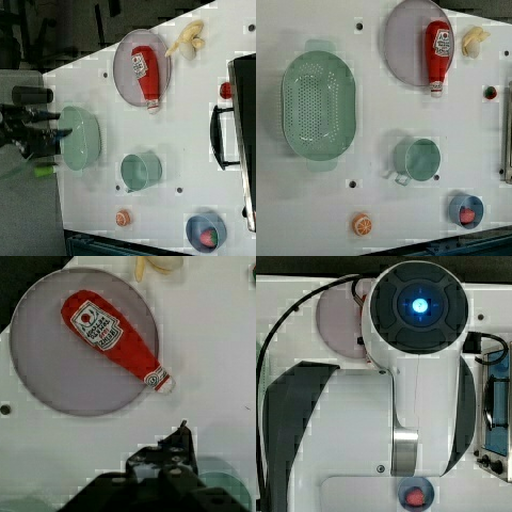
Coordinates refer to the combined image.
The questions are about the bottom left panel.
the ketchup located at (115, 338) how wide It measures about 5.9 cm.
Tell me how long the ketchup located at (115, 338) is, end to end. close to 20.1 cm
